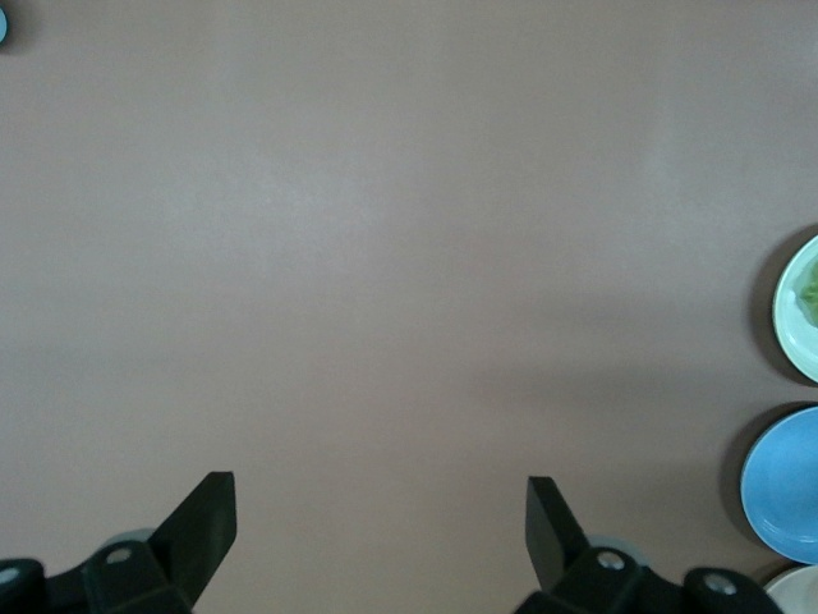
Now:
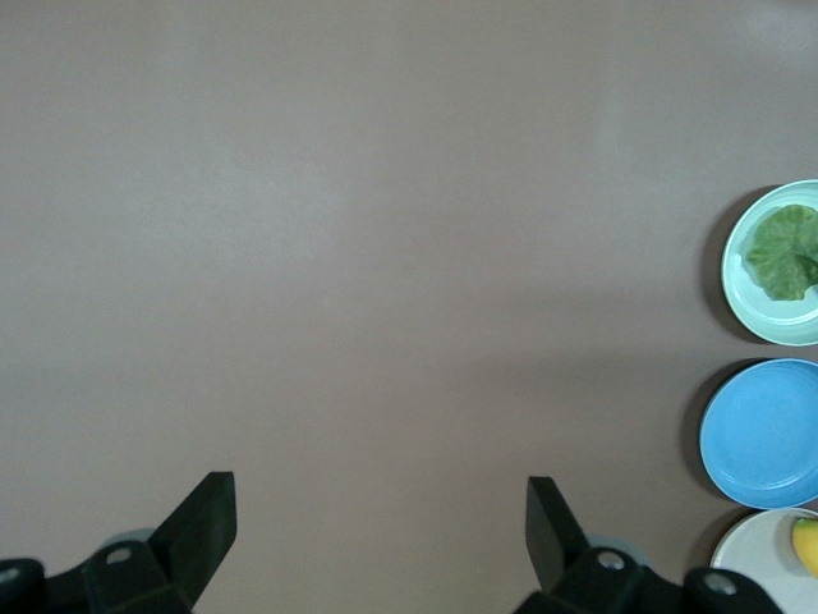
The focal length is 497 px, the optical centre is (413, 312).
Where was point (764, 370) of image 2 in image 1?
[814, 416]
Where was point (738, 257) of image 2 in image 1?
[791, 294]
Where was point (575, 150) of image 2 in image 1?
[622, 175]
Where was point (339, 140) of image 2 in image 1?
[379, 156]
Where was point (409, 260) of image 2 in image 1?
[444, 280]
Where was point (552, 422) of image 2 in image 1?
[584, 455]
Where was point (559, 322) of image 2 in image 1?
[596, 352]
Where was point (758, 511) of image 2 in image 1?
[802, 564]
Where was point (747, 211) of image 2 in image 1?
[803, 247]
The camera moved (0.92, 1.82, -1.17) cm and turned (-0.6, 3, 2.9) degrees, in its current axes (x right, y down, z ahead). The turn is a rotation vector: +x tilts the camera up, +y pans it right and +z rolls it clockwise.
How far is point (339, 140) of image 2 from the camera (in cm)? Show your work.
Match in image 1: (379, 156)
Lens distortion: small
With the camera's turn undone = (379, 156) rotated by (0.6, -3, -2.9) degrees = (345, 152)
Disparity in y = 152 − 140 = 12 px
Pixels from centre = 152 − 312 = -160 px
Depth = (focal length × move down − pixels from centre × move ahead) ÷ disparity = (497 × 1.82 − (-160) × (-1.17)) ÷ 12 = (904.54 − 187.2) ÷ 12 = 717.34 ÷ 12 = 59.8 cm
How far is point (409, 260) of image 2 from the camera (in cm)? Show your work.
Match in image 1: (444, 280)
Lens distortion: small
With the camera's turn undone = (444, 280) rotated by (0.6, -3, -2.9) degrees = (416, 274)
Disparity in y = 274 − 260 = 14 px
Pixels from centre = 274 − 312 = -38 px
Depth = (focal length × move down − pixels from centre × move ahead) ÷ disparity = (497 × 1.82 − (-38) × (-1.17)) ÷ 14 = (904.54 − 44.46) ÷ 14 = 860.08 ÷ 14 = 61.4 cm
